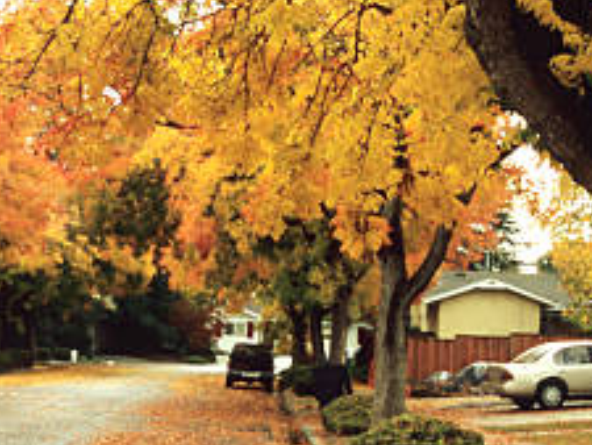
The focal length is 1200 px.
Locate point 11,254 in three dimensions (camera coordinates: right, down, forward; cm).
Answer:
(-1038, 117, 4333)

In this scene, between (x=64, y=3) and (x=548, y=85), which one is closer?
(x=548, y=85)

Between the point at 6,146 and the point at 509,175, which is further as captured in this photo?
the point at 6,146

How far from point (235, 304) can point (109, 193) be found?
607 cm

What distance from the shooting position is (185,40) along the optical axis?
1075 centimetres

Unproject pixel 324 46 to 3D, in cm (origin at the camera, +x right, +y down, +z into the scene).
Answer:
(25, -154, 1053)

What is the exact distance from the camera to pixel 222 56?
9.75 metres

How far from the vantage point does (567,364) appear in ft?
101

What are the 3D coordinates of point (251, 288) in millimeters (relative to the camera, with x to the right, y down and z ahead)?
(-1119, 1613, 29740)

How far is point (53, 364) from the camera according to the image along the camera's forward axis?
2532 inches

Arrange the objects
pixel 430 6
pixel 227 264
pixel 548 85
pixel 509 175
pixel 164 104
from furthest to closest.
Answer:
pixel 227 264 → pixel 509 175 → pixel 164 104 → pixel 430 6 → pixel 548 85

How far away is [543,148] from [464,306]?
152 feet

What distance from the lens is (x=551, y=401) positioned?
30587mm

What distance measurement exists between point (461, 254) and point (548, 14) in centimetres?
2589

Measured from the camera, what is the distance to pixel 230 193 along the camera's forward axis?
21.3 meters

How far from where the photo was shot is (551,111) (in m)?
5.88

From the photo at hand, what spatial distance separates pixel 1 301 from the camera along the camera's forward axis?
186ft

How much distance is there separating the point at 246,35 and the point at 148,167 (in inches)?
653

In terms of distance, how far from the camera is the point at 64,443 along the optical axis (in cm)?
1886

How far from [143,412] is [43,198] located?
14987 millimetres

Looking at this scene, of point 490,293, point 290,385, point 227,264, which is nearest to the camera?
point 227,264

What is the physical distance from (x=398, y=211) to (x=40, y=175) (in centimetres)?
2585

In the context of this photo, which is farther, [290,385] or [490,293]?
[490,293]
